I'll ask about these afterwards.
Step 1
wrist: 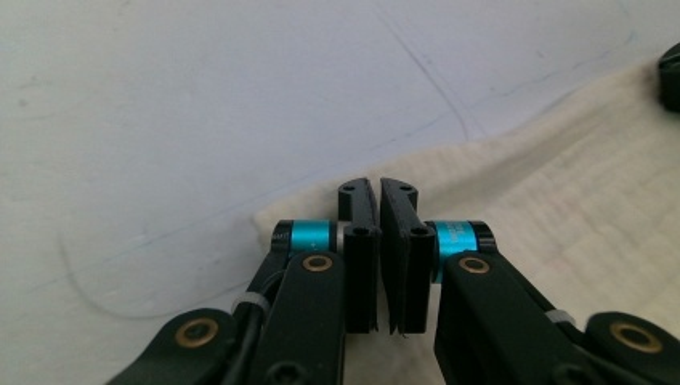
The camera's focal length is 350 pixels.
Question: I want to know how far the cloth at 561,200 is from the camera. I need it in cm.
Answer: about 12.8 cm

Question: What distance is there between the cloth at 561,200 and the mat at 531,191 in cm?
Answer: about 1.2 cm

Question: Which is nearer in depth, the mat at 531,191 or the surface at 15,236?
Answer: the surface at 15,236

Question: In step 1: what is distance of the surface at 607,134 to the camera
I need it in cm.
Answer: about 14.5 cm

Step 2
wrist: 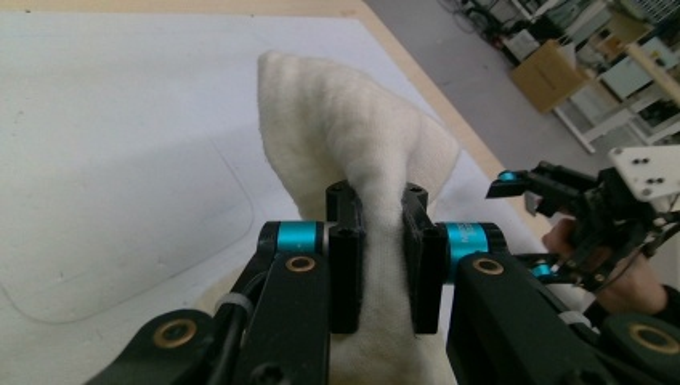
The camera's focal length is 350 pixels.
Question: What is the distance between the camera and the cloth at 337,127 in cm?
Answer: about 10.0 cm

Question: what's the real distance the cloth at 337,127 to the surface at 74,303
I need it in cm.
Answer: about 17.9 cm

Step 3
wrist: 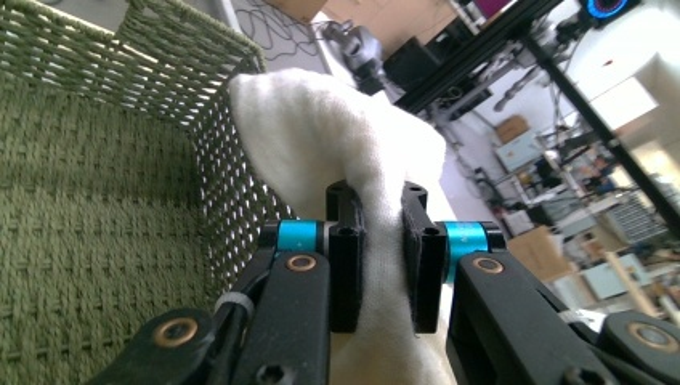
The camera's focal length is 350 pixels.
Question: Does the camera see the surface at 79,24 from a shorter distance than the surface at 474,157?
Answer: yes

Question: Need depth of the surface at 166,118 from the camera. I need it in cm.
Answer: about 31.8 cm

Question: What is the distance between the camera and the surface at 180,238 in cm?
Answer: about 27.2 cm

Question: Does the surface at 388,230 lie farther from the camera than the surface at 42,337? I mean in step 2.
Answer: no

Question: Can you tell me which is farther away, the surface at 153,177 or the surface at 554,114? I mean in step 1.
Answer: the surface at 554,114

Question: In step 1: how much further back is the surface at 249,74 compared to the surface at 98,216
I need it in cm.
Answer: about 3.3 cm

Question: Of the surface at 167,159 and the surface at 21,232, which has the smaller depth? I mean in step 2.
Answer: the surface at 21,232

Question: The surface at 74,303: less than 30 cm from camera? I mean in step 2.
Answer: yes

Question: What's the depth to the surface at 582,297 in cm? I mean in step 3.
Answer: about 366.7 cm

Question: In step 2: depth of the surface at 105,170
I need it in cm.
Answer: about 22.4 cm

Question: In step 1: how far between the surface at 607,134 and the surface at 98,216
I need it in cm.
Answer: about 19.4 cm

